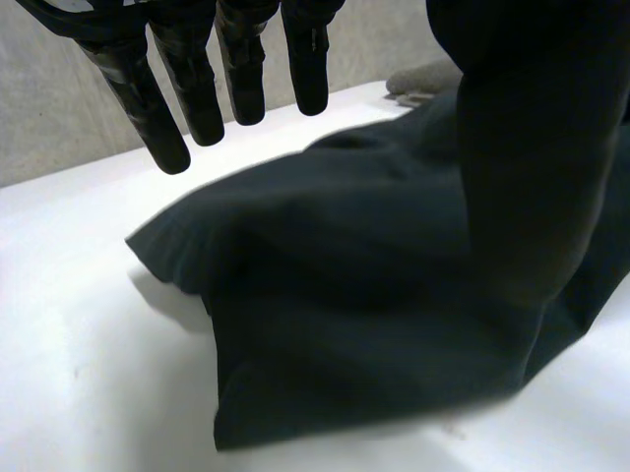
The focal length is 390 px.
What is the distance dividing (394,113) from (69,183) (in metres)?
0.497

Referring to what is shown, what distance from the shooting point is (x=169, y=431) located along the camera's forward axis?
179mm

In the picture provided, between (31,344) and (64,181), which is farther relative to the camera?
(64,181)

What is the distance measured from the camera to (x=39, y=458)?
172mm

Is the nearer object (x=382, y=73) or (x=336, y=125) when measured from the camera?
(x=336, y=125)

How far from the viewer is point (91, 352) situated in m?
0.226

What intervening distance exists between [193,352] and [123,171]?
1.416ft

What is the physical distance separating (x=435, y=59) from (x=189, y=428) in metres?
1.165

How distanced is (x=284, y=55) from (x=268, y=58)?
0.042 metres

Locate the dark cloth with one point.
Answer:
(374,296)

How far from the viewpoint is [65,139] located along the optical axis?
1.991 ft

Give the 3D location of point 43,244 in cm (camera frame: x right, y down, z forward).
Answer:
(-26.0, 0.5, 36.7)

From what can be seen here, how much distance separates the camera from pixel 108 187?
499 millimetres

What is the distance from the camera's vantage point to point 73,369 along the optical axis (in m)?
0.216

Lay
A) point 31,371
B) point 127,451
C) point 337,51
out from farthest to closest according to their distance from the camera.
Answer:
point 337,51
point 31,371
point 127,451

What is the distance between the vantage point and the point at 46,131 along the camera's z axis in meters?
0.589

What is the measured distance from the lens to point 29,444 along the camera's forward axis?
0.586 feet

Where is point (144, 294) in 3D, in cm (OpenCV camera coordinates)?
(-12.1, 3.9, 27.0)
